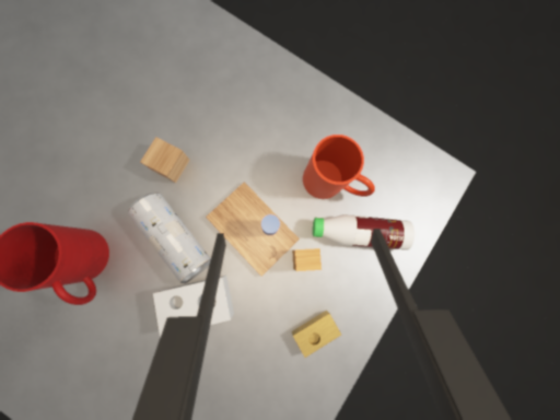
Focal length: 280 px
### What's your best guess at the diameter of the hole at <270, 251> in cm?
around 2.0 cm

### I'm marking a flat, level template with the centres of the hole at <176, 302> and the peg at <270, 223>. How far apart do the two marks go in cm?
around 16.6 cm

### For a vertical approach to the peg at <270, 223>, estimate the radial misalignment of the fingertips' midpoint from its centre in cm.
around 3.1 cm

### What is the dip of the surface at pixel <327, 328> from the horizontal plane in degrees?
around 0°

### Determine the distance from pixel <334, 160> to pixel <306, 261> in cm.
around 16.9 cm

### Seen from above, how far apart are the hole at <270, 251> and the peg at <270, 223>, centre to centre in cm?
around 3.7 cm

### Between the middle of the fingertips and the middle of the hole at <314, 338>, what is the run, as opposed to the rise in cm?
around 14.3 cm

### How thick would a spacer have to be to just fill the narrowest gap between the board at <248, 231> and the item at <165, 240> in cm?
around 3.1 cm

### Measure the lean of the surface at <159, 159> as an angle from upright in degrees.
around 90°

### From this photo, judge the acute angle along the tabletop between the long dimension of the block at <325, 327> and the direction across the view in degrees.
around 30°

